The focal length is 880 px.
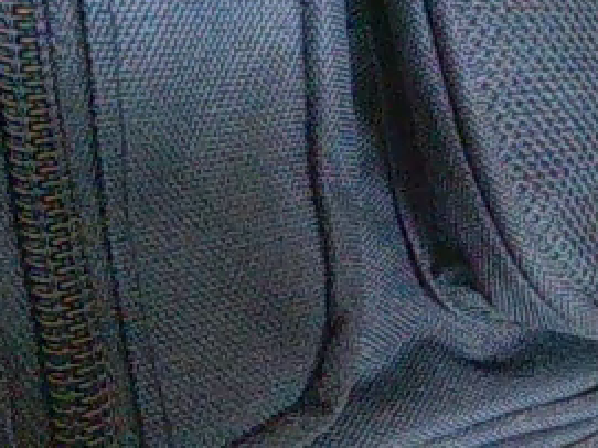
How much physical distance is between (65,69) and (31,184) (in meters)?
0.014

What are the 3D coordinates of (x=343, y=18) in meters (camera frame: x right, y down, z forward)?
(0.007, -0.030, 0.129)

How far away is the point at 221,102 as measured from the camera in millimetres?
116

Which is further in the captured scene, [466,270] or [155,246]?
[466,270]

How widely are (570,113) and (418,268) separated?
0.036 metres

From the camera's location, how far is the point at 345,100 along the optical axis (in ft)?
0.422

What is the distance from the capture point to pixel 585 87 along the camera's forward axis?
5.64 inches

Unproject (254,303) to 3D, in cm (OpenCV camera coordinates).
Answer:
(-0.6, 1.1, 11.9)

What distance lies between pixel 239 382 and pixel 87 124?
3.8cm

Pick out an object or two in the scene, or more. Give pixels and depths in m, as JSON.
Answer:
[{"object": "long zipper", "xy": [31, 219], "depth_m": 0.098}, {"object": "backpack", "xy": [385, 109], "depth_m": 0.137}]

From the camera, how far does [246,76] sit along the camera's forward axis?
118mm

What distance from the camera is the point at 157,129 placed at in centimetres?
11.0

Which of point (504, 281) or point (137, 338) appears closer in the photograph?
point (137, 338)

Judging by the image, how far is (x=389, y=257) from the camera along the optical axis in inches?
5.39

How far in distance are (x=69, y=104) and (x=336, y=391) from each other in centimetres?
5.4

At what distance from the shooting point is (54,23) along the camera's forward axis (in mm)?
102

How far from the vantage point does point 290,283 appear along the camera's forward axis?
12.3 cm
